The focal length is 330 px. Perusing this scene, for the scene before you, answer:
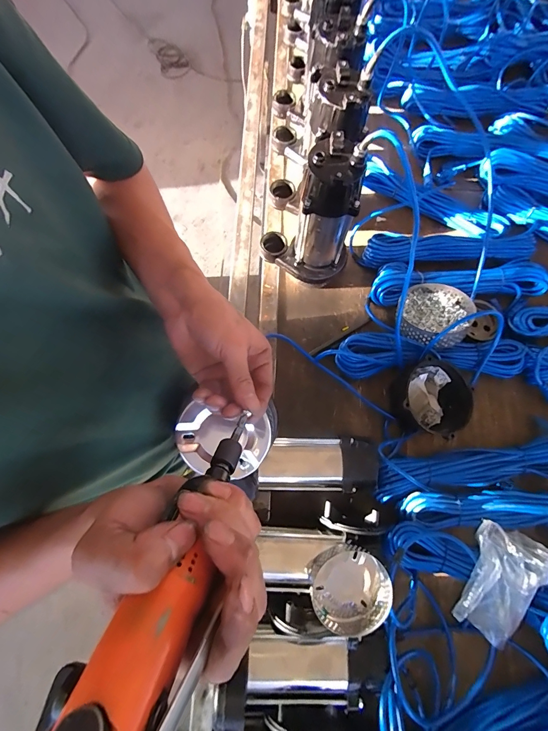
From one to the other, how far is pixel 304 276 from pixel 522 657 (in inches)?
28.87

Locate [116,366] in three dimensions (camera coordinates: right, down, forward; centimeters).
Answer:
(-14.4, 0.1, 30.0)

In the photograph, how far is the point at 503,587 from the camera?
488mm

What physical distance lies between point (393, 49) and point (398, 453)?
3.489 feet

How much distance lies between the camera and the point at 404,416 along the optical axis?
0.620 metres

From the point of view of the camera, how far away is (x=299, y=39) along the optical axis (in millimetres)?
874

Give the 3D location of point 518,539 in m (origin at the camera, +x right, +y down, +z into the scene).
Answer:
(0.387, 0.274, 0.517)

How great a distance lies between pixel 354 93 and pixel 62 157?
0.468m

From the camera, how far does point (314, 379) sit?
662 millimetres

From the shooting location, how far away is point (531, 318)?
0.655 metres

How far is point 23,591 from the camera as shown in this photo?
0.796 feet

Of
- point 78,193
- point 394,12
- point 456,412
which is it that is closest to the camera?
point 78,193

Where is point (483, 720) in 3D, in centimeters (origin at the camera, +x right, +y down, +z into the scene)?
(30.5, 51.6, 47.6)

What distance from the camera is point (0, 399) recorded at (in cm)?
22.2

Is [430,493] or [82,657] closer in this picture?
[430,493]

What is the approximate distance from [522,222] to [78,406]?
0.932 metres

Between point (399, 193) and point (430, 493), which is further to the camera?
point (399, 193)

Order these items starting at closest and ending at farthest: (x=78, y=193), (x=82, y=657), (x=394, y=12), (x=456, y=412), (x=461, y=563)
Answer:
(x=78, y=193), (x=461, y=563), (x=456, y=412), (x=394, y=12), (x=82, y=657)

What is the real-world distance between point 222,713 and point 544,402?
28.59 inches

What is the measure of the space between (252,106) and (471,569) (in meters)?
1.131

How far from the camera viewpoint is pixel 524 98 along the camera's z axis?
83.1 centimetres

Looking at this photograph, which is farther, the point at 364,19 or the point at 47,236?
the point at 364,19

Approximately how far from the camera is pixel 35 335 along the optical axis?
23.7 centimetres
